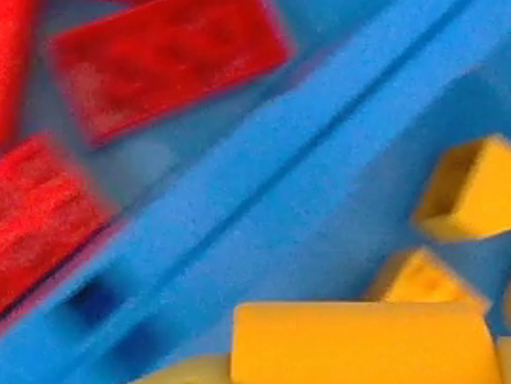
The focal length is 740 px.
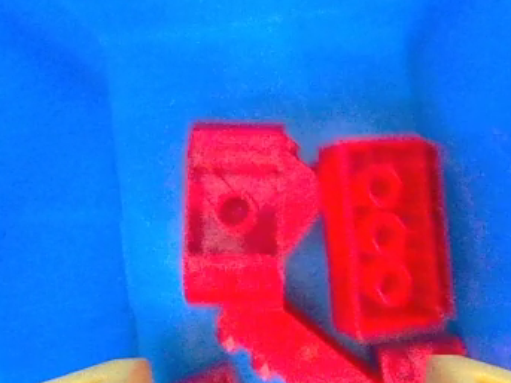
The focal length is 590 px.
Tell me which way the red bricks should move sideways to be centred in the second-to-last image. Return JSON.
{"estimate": "right"}
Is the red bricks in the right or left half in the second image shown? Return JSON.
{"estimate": "right"}
